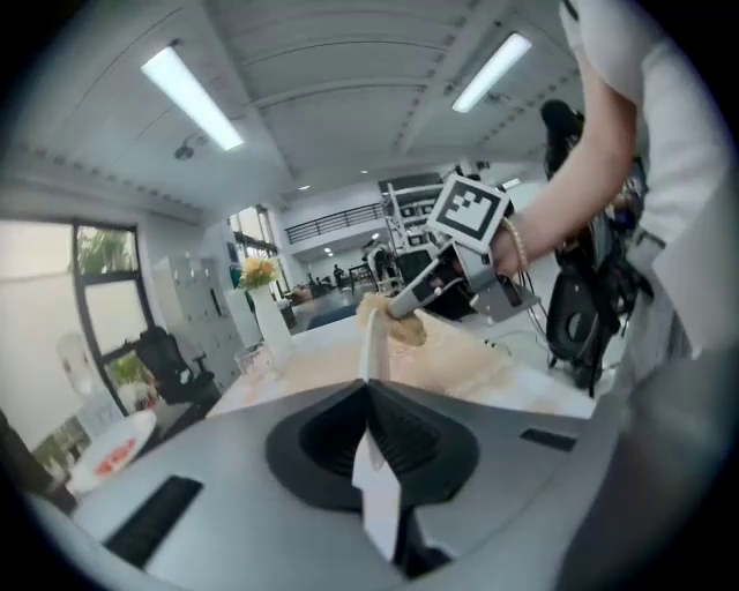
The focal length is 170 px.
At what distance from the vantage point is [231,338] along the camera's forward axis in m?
2.138

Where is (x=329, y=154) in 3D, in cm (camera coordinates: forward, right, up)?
(231.8, -61.7, 225.6)

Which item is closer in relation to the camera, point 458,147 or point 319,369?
point 319,369

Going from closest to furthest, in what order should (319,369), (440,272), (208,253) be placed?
(440,272), (319,369), (208,253)

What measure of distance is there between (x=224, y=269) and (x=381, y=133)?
134.91 inches

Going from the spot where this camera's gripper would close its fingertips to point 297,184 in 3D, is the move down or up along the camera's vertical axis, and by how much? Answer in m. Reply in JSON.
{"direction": "up", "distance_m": 1.973}

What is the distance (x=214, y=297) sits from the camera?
6.682ft

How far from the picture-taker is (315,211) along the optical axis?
12.132 ft

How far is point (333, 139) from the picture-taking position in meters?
2.008

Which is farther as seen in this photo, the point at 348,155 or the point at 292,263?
the point at 292,263

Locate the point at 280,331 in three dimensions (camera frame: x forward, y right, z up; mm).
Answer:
(557, -304, -130)

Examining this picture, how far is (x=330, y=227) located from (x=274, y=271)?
3552 millimetres

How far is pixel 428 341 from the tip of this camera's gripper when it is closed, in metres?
0.255

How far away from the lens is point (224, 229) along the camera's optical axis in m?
2.930

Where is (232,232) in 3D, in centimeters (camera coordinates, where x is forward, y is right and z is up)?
(320.0, -302.5, 138.3)

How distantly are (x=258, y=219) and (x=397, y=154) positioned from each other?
3.431m

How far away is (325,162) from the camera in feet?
8.150

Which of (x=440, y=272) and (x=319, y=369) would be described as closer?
(x=440, y=272)

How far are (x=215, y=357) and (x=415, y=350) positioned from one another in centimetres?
255.7

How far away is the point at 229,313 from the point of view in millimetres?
2264

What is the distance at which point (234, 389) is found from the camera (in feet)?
1.134

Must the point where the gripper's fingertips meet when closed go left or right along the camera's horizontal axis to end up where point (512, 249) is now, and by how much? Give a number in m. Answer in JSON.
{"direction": "right", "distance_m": 0.142}

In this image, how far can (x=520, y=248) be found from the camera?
0.470 feet

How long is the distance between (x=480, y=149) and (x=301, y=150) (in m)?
3.701

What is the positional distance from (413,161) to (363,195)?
1370 mm

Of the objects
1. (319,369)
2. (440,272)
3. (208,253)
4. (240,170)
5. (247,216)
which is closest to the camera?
(440,272)

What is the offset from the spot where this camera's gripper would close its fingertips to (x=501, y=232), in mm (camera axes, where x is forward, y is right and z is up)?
(40, 131, 118)
